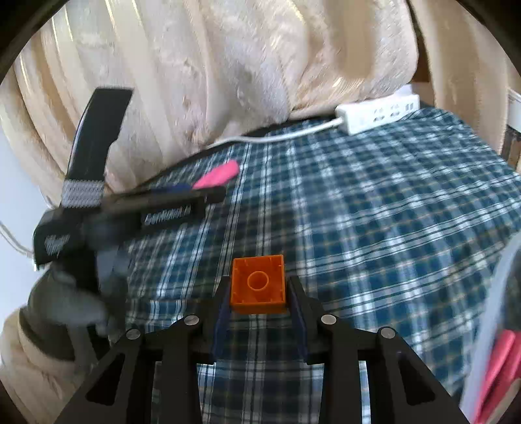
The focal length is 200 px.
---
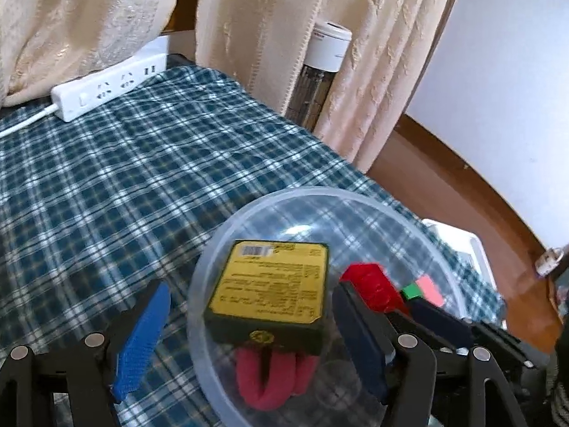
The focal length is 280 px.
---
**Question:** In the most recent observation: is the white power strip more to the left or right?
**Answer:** left

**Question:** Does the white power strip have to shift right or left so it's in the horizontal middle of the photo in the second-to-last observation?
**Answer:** left

